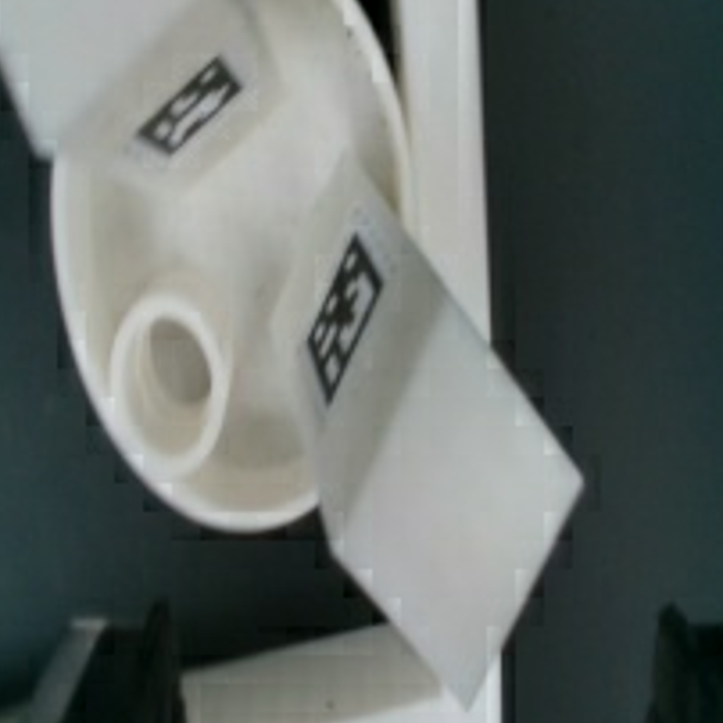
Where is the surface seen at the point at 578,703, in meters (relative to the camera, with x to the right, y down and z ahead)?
(0.090, 0.080, 0.234)

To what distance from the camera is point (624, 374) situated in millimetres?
210

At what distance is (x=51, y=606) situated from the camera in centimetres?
21.2

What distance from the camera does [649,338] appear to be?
208mm

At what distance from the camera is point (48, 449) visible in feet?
0.66

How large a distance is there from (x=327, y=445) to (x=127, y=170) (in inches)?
2.23

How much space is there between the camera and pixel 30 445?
0.20 meters

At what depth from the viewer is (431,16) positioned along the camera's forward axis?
0.511 ft

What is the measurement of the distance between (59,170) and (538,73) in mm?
150

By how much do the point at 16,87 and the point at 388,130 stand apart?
3.78 inches

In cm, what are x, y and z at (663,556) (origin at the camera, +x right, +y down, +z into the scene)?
(12.2, 4.4, 22.5)

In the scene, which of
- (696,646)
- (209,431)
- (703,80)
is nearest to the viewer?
(696,646)

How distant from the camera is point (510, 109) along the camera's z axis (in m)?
0.19

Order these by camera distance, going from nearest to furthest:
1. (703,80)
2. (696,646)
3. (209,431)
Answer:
(696,646), (209,431), (703,80)

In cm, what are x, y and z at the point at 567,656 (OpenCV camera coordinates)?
(8.4, 6.8, 23.0)

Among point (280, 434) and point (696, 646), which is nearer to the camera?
point (696, 646)

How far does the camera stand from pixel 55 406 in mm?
199

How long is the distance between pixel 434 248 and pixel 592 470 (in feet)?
0.31

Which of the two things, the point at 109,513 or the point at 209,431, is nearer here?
the point at 209,431

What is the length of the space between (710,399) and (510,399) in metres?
0.15

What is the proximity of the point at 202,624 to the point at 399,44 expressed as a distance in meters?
0.14

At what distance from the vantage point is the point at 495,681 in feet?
0.64

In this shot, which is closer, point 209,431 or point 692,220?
point 209,431
